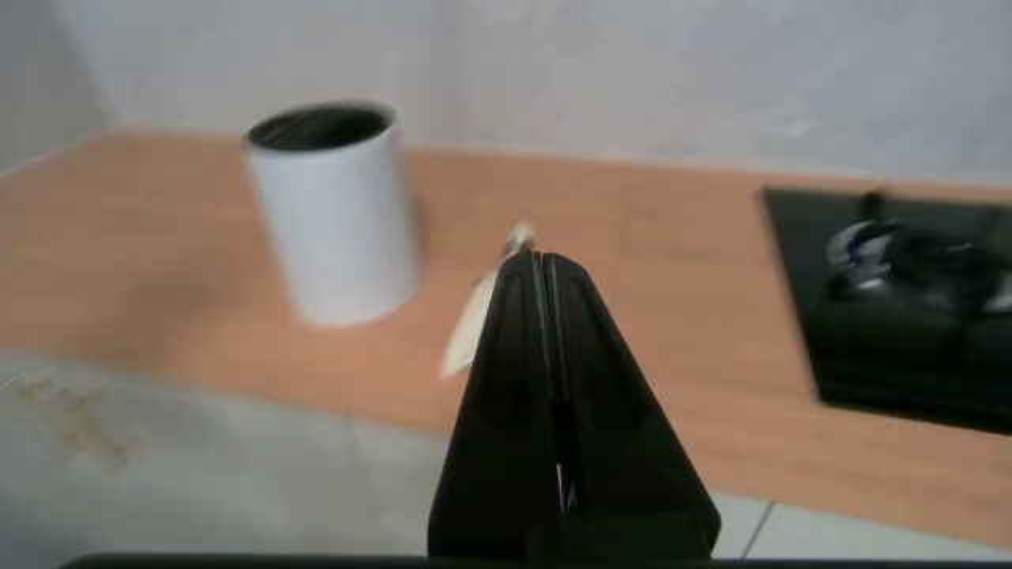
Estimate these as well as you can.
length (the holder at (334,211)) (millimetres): 227
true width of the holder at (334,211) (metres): 0.14
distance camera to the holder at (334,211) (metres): 0.46
